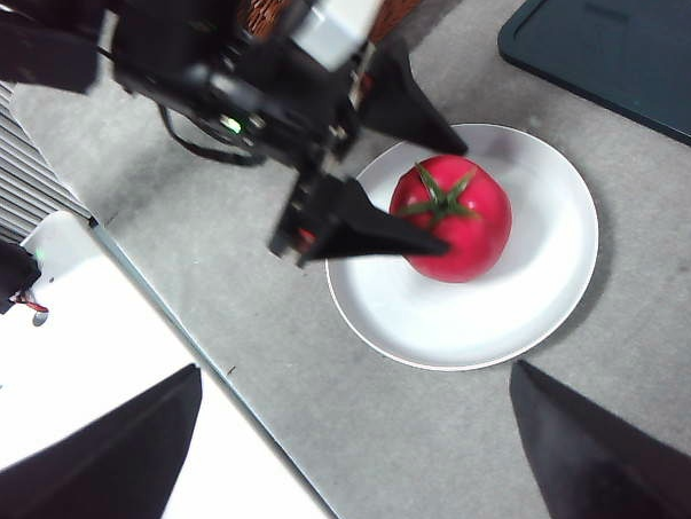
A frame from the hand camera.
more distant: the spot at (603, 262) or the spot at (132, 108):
the spot at (132, 108)
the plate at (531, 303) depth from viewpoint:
13.1 inches
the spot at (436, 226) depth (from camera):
11.8 inches
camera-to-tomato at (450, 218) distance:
11.6 inches
